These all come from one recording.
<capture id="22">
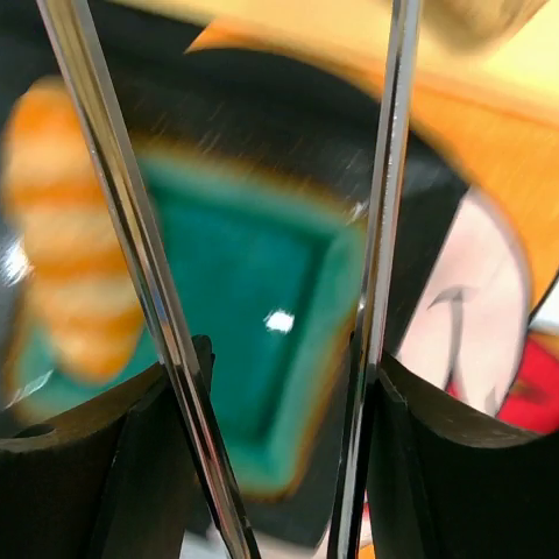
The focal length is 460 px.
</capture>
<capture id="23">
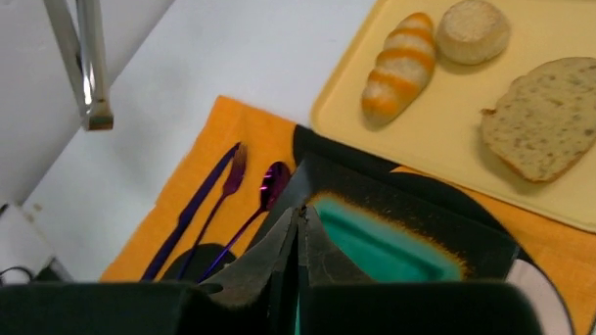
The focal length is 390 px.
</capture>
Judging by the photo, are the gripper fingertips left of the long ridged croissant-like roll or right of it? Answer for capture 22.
Right.
